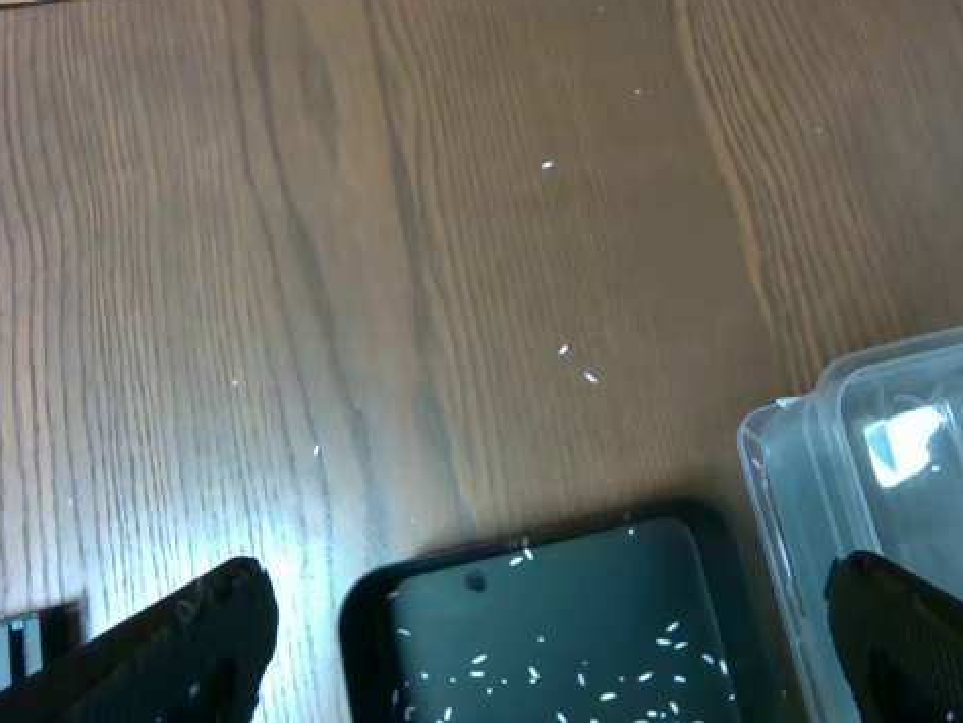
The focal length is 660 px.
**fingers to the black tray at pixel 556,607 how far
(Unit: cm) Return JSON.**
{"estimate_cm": 25.3}

